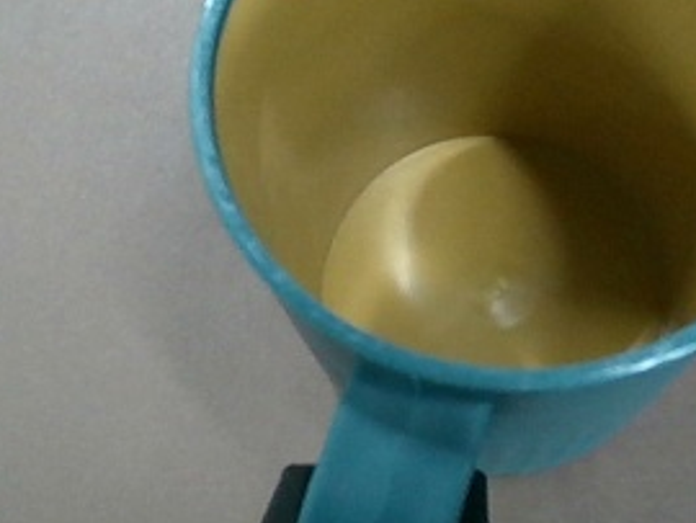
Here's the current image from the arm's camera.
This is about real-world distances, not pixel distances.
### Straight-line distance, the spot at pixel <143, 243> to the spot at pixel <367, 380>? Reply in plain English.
approx 126 millimeters

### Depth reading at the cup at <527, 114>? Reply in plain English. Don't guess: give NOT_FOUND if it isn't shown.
203 millimeters from the camera.

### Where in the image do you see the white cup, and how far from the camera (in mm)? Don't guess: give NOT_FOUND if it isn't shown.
NOT_FOUND

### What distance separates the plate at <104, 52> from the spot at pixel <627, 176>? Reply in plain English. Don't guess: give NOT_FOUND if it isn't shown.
NOT_FOUND

